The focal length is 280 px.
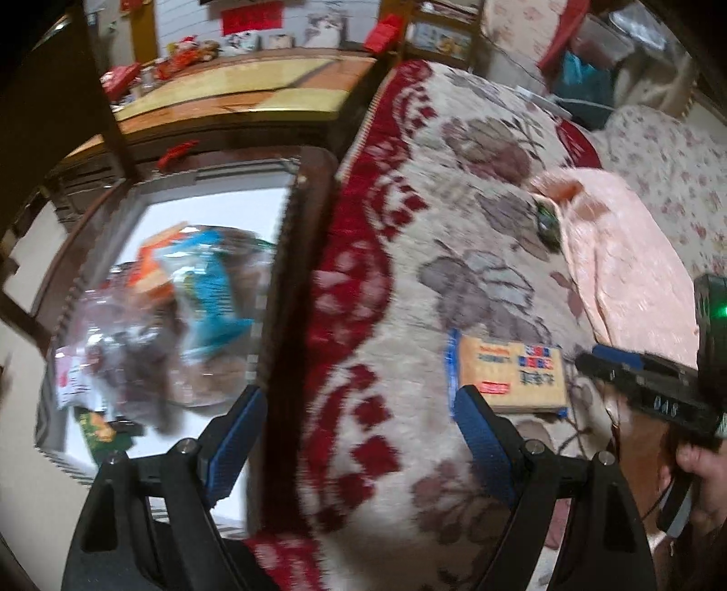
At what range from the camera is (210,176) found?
0.862 ft

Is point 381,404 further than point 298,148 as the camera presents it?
No

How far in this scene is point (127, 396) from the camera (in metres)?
0.125

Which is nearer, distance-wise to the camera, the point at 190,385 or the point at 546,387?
the point at 190,385

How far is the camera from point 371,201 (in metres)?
0.310

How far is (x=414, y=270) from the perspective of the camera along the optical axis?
258 mm

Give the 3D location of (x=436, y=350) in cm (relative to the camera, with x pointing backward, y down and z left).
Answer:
(-21.7, 3.0, -6.2)

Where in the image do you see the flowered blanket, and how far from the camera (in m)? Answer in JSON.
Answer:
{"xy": [409, 273], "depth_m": 0.256}

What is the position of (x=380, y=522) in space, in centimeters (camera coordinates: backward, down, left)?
(-15.2, 14.3, -1.5)

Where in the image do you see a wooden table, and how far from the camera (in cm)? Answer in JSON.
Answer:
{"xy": [246, 96], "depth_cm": 46.0}

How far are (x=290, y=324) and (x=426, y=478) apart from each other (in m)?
0.159

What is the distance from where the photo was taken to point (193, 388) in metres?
0.150

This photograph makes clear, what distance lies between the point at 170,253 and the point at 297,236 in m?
0.128

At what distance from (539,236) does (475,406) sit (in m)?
0.353

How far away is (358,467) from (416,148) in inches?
17.79

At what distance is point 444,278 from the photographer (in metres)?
0.252

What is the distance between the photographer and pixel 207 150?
0.501 m

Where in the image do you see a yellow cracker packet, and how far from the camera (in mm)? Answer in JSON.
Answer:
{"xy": [509, 375], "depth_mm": 190}

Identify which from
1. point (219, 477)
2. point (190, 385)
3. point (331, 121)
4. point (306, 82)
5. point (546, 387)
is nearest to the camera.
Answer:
point (219, 477)

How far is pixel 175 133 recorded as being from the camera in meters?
0.444
